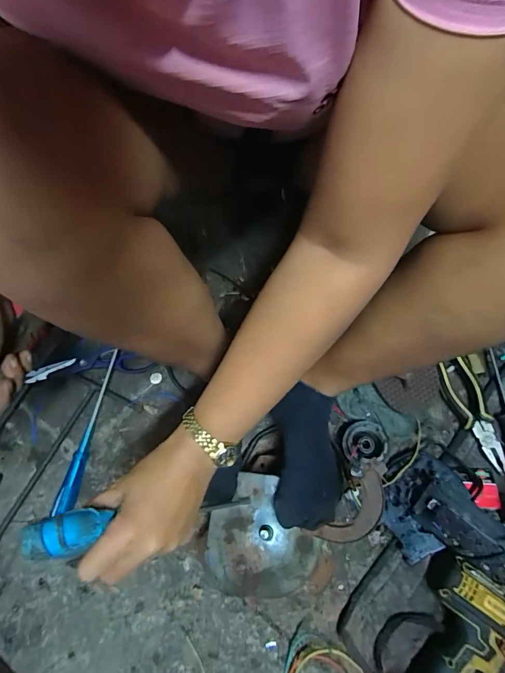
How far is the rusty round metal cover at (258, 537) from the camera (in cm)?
44.5
